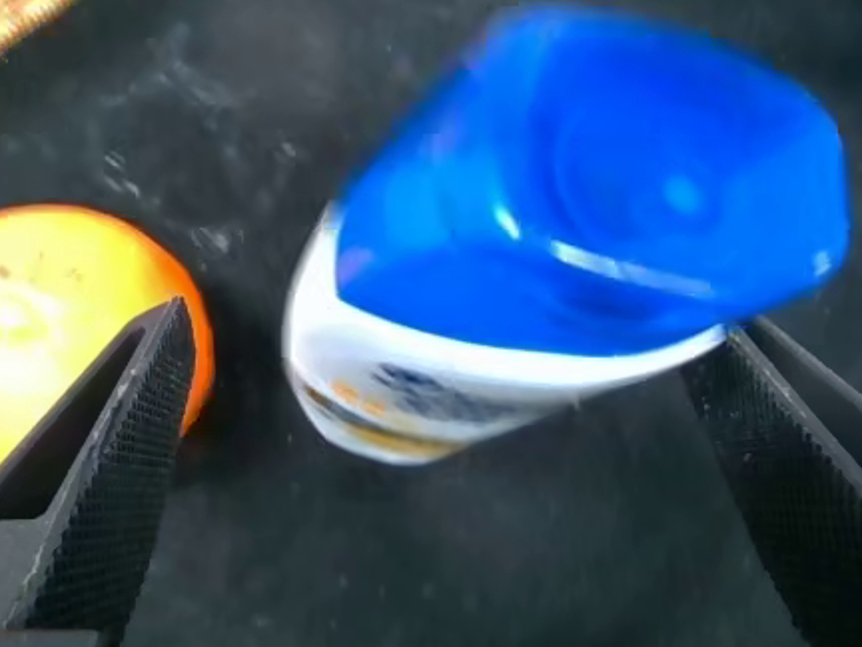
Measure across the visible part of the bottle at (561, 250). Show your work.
True span ≈ 4.6 cm
Opposite edges: (481, 42), (613, 386)
Span in the image = sqrt((613 - 481)^2 + (386 - 42)^2) = 368 px
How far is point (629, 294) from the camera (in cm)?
6.5
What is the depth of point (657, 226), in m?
0.063
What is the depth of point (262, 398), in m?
0.215
